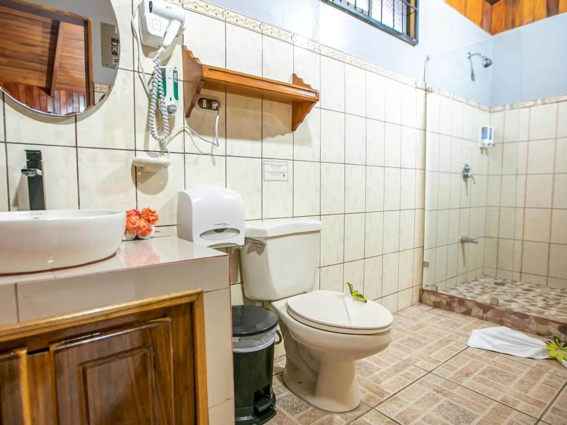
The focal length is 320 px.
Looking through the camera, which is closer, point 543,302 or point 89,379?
point 89,379

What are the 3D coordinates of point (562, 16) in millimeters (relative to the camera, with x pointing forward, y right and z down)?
(2650, 2239, -1575)

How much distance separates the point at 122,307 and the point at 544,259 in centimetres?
335

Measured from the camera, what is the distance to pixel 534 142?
284cm

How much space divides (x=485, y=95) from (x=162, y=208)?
9.96 feet

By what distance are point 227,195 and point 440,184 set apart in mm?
1964

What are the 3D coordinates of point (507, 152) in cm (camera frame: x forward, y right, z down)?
(292, 199, -54)

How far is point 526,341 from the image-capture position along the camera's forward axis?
1.94 metres

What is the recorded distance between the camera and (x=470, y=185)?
110 inches

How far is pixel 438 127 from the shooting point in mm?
2595

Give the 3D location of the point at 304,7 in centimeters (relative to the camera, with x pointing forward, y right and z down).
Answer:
(176, 11, -112)

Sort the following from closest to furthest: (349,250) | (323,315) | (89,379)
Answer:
1. (89,379)
2. (323,315)
3. (349,250)

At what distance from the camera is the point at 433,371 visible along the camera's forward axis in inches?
65.4

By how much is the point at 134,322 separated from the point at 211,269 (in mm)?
231

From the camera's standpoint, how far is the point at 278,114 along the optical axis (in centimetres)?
168

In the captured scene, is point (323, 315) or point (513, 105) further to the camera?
point (513, 105)

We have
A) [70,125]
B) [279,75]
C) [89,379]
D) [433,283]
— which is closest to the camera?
[89,379]

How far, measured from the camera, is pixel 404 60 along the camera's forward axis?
235 centimetres

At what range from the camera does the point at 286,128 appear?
171cm

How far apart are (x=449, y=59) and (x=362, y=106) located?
44.5 inches

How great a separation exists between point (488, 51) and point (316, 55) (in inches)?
71.9

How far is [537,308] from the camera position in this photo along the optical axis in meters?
2.23
